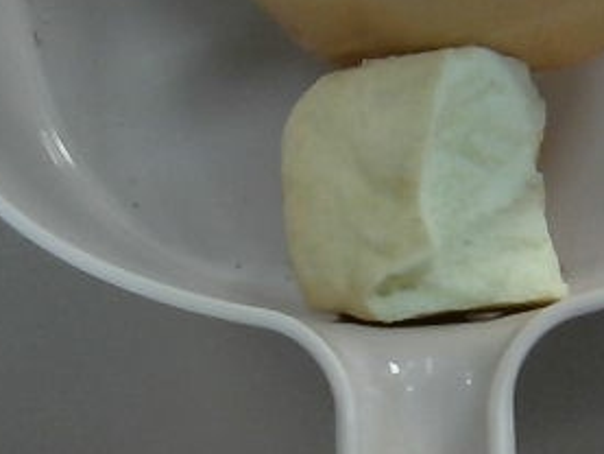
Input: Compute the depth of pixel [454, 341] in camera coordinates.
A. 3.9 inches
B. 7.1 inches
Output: B. 7.1 inches
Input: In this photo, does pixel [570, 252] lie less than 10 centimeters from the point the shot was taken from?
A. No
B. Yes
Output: A. No
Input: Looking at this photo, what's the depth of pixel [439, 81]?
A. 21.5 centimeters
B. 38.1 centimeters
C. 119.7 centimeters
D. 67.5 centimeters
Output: A. 21.5 centimeters
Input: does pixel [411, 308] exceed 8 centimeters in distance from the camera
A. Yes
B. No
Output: A. Yes
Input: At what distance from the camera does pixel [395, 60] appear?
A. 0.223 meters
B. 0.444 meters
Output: A. 0.223 meters
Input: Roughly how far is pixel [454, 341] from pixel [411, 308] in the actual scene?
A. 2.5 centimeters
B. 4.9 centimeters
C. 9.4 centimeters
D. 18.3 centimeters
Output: A. 2.5 centimeters
